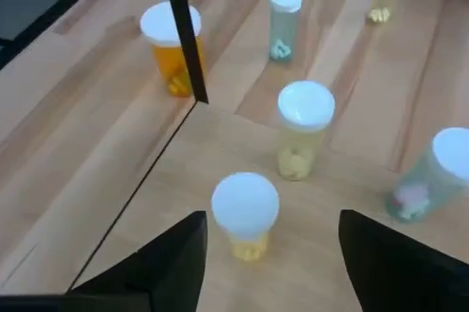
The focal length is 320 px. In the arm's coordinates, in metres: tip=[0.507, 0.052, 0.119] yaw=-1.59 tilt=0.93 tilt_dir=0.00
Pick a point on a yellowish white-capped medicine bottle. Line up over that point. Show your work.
Yellowish white-capped medicine bottle: at (245, 216)
Going straight down, the gripper lands at: (272, 280)
Offset right in the image ≈ -0.013 m
Offset up in the image ≈ 0.009 m
Image right, in the arm's axes = (cos(yaw), sin(yaw)) = (cos(-1.59), sin(-1.59)) = (-0.019, -1.000)
Image up, in the arm's axes = (-sin(yaw), cos(yaw)) = (1.000, -0.019)
Move = offset right × image right + offset up × image up = -0.013 × (-0.019, -1.000) + 0.009 × (1.000, -0.019) = (0.009, 0.013) m
Goal = tip + move = (0.507, 0.052) + (0.009, 0.013) = (0.516, 0.065) m
Length of the move = √(0.009² + 0.013²) = 0.016 m
Lined up to begin with (within 0.02 m)? 0.016 < 0.02, so yes
